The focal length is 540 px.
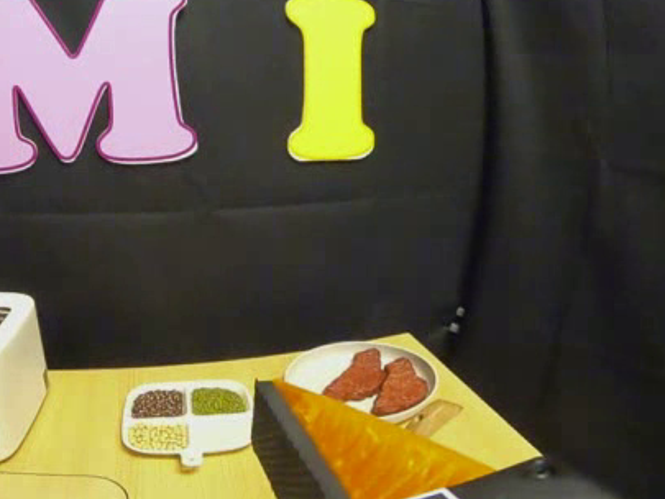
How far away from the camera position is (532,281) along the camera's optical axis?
40.03 inches

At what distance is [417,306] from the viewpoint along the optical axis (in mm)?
1098

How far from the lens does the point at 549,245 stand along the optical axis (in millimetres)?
980

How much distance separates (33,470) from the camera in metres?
0.479

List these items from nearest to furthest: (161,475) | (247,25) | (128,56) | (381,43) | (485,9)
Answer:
(161,475), (128,56), (247,25), (381,43), (485,9)

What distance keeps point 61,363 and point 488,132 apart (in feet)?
3.124

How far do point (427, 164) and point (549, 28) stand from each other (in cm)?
39.4

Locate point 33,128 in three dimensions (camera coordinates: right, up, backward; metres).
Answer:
(-0.418, 0.191, -0.639)

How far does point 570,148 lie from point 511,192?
0.566ft

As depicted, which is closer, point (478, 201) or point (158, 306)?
point (158, 306)

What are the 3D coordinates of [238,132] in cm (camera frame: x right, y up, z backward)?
(-14.2, 20.6, -79.3)

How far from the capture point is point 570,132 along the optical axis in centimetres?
90.7

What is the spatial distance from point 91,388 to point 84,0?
64.0 centimetres

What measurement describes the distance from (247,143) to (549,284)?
2.170 ft

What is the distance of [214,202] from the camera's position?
0.805 meters

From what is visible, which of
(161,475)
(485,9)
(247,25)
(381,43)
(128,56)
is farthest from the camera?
(485,9)

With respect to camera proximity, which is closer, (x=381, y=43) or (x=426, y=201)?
(x=381, y=43)

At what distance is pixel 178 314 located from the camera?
835 millimetres

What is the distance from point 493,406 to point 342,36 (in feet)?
2.954

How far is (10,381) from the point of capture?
488mm

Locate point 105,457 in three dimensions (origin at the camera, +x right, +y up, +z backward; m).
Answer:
(-0.230, -0.283, -0.530)

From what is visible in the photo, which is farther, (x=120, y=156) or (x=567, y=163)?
(x=567, y=163)

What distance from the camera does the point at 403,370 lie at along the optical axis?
0.730 metres
